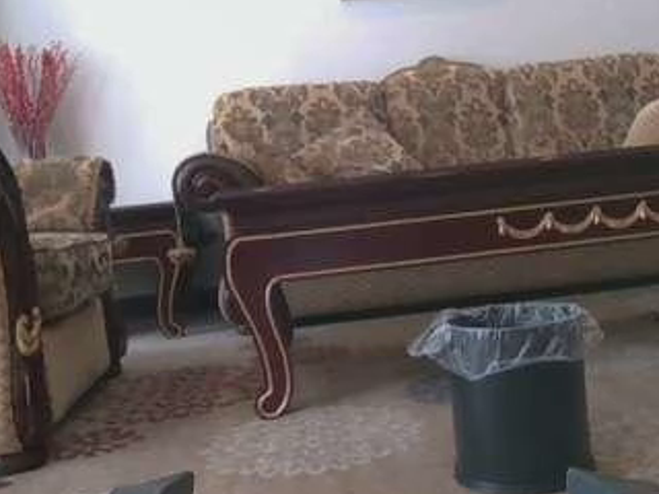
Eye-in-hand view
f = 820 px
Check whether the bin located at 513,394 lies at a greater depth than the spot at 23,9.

no

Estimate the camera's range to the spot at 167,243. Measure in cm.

299.0 cm

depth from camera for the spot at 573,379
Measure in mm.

1199 mm

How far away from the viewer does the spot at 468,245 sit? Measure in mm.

1753 mm

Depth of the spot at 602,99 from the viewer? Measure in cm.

355.9 cm

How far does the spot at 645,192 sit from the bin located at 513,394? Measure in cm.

83.4 cm

